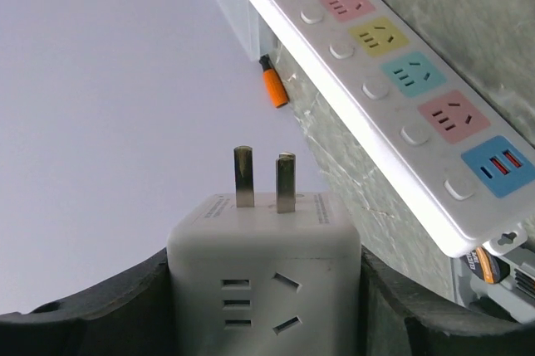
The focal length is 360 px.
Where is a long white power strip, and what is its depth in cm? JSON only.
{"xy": [469, 176], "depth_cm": 20.5}
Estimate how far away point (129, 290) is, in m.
0.09
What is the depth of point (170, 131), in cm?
59.6
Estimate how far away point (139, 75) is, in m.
0.58
